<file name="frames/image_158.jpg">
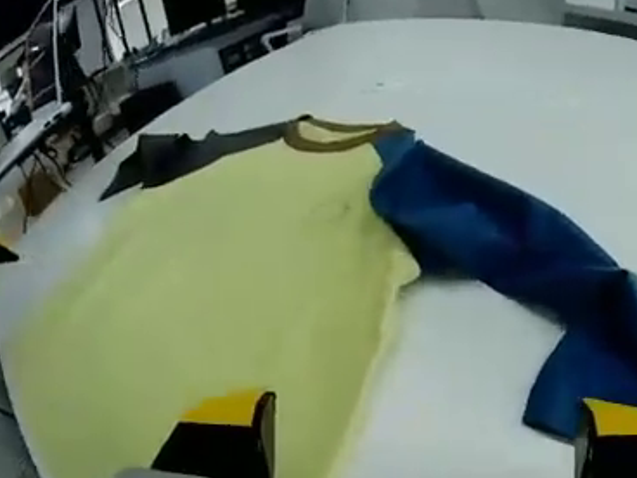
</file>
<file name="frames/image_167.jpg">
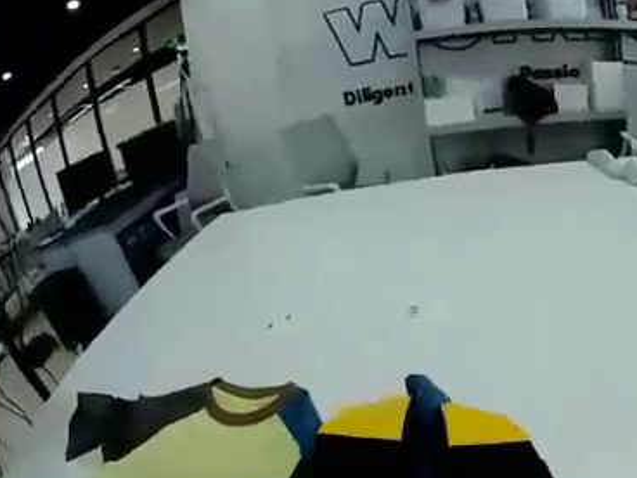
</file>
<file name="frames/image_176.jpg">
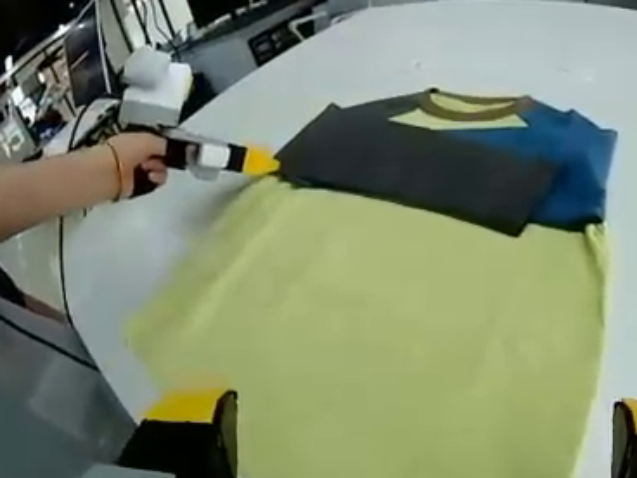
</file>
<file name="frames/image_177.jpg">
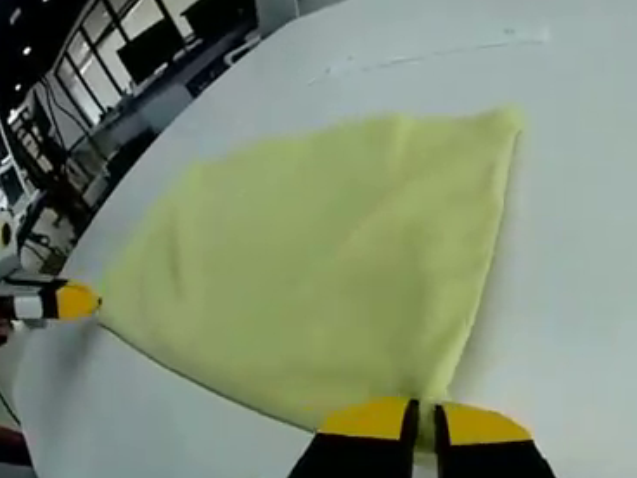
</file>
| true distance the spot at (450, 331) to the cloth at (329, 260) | 0.079 m |
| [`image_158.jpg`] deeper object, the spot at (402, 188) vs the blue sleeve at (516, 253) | the spot at (402, 188) |
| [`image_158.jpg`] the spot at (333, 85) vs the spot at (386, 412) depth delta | 0.375 m |
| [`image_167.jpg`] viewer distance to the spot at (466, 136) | 2.269 m |
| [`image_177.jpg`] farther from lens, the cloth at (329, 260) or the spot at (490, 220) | the cloth at (329, 260) |
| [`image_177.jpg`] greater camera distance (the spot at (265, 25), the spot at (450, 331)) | the spot at (265, 25) |
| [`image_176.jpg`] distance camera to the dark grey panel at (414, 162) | 0.331 m |
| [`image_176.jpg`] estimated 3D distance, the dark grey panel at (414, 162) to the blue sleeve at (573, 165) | 0.147 m |
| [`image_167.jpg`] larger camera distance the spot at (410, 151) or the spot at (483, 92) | the spot at (410, 151) |
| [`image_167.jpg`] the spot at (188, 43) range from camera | 2.402 m |
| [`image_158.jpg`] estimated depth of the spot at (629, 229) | 0.188 m |
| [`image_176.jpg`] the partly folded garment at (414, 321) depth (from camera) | 0.221 m |
